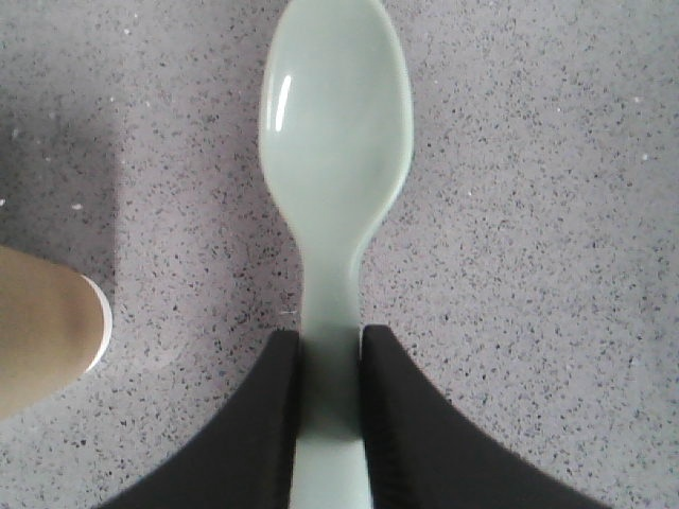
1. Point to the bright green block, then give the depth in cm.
no bright green block in view
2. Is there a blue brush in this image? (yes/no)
no
